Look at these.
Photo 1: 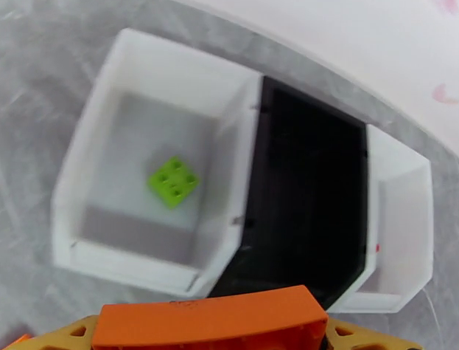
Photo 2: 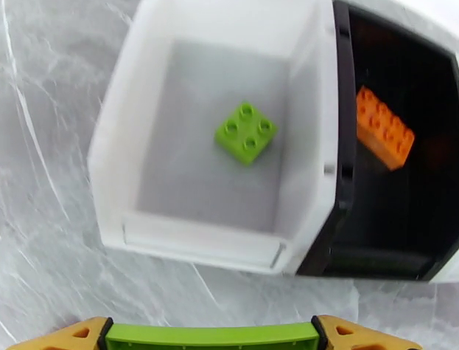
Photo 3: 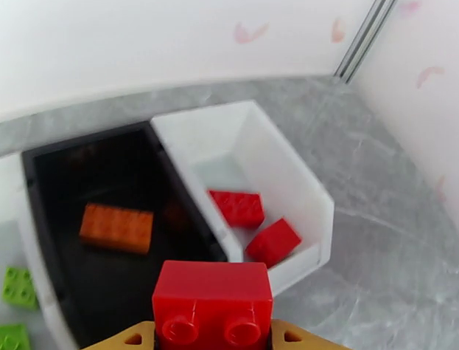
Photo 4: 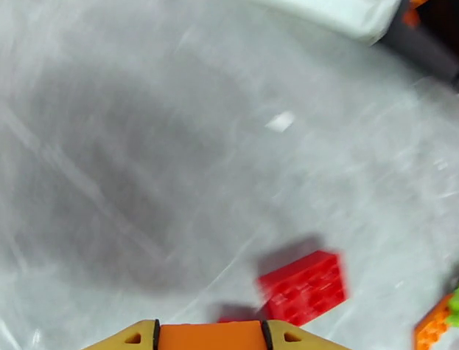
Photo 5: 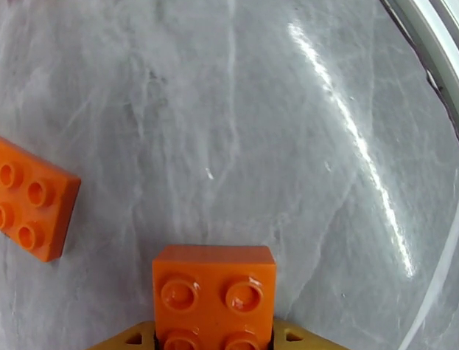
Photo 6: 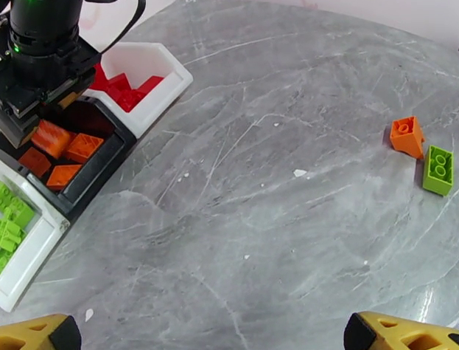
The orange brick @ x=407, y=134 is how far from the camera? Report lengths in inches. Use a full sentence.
From where the picture was taken, the orange brick @ x=407, y=134 is about 11.4 inches away.
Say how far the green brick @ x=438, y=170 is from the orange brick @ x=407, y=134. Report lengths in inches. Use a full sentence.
Measured point to point, the green brick @ x=438, y=170 and the orange brick @ x=407, y=134 are 2.1 inches apart.
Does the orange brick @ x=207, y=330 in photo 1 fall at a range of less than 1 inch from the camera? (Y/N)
N
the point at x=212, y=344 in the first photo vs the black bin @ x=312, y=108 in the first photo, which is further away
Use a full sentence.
Given the point at x=212, y=344 in the first photo and the black bin @ x=312, y=108 in the first photo, the farther one from the lens is the black bin @ x=312, y=108 in the first photo.
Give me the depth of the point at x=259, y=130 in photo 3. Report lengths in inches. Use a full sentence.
The point at x=259, y=130 in photo 3 has a depth from the camera of 12.6 inches.
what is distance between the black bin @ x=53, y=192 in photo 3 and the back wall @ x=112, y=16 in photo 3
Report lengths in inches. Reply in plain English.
Straight-line distance, the black bin @ x=53, y=192 in photo 3 to the back wall @ x=112, y=16 in photo 3: 8.8 inches.
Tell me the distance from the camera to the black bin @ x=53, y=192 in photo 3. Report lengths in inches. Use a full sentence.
Relative to the camera, the black bin @ x=53, y=192 in photo 3 sits at a depth of 9.8 inches.
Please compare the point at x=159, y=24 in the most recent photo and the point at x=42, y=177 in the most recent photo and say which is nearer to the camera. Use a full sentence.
Looking at the point at x=159, y=24 in the most recent photo and the point at x=42, y=177 in the most recent photo, what sits nearer the lens is the point at x=42, y=177 in the most recent photo.
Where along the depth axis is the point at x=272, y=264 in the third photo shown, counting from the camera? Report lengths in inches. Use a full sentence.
Relative to the camera, the point at x=272, y=264 in the third photo shown sits at a depth of 10.8 inches.
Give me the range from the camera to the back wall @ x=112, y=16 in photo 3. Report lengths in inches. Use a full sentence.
The image puts the back wall @ x=112, y=16 in photo 3 at a depth of 12.5 inches.
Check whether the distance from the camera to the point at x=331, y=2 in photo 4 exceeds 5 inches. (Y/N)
Y
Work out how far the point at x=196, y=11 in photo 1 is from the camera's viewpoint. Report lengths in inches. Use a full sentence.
Judging by eye, the point at x=196, y=11 in photo 1 is 13.5 inches from the camera.
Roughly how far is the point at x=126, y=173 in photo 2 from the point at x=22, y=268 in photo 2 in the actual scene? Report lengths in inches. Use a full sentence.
From the point at x=126, y=173 in photo 2 to the point at x=22, y=268 in photo 2 it is 4.9 inches.
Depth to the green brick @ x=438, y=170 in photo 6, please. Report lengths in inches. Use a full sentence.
The depth of the green brick @ x=438, y=170 in photo 6 is 10.5 inches.
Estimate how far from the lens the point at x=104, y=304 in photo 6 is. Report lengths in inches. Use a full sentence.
The depth of the point at x=104, y=304 in photo 6 is 9.8 inches.
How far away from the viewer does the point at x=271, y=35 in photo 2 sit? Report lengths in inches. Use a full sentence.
Relative to the camera, the point at x=271, y=35 in photo 2 sits at a depth of 8.6 inches.
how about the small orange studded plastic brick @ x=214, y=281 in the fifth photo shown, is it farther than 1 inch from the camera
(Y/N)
Y
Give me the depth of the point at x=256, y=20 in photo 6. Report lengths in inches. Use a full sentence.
The depth at the point at x=256, y=20 in photo 6 is 21.9 inches.
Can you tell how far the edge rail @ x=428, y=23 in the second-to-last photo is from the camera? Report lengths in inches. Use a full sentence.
The depth of the edge rail @ x=428, y=23 in the second-to-last photo is 3.4 inches.
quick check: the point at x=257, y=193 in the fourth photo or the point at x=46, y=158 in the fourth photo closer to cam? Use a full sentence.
Comparing how far the point at x=257, y=193 in the fourth photo and the point at x=46, y=158 in the fourth photo are from the camera, the nearer is the point at x=46, y=158 in the fourth photo.
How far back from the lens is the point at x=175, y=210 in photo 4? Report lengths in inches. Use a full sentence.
The distance between the camera and the point at x=175, y=210 in photo 4 comes out to 6.2 inches.
